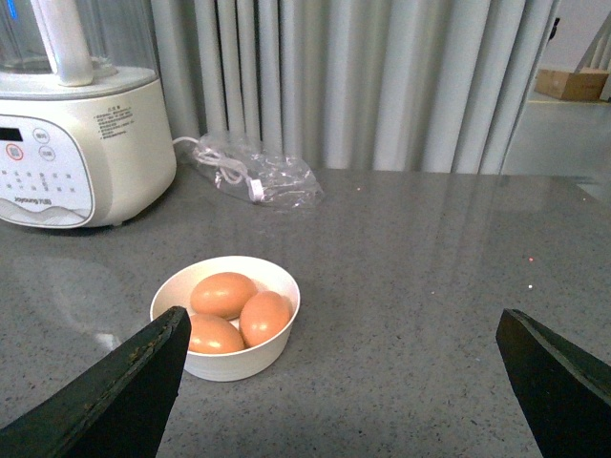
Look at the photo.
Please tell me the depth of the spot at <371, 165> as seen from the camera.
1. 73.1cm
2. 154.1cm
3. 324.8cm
1.
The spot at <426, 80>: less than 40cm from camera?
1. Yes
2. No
2.
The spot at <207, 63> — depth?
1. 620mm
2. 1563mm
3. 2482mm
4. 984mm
1.
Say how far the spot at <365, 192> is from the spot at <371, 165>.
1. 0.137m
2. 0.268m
1.
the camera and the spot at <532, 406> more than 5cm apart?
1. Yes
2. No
1.
